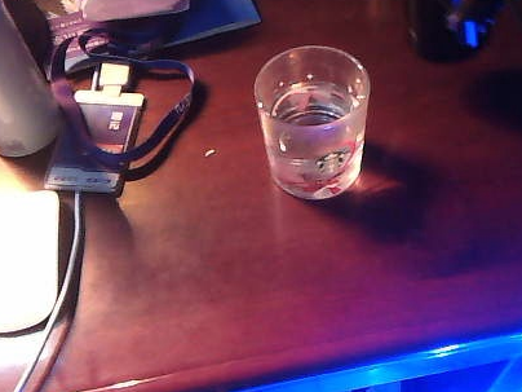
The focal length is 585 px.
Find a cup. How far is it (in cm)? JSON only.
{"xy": [311, 122], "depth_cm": 41.5}
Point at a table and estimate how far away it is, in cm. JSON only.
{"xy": [257, 283], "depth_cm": 41.1}
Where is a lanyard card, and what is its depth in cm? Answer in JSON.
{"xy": [102, 134], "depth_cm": 49.1}
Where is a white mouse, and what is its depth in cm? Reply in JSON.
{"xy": [19, 258], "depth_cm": 42.4}
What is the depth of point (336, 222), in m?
0.437
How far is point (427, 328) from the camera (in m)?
0.388
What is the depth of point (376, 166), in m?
0.465
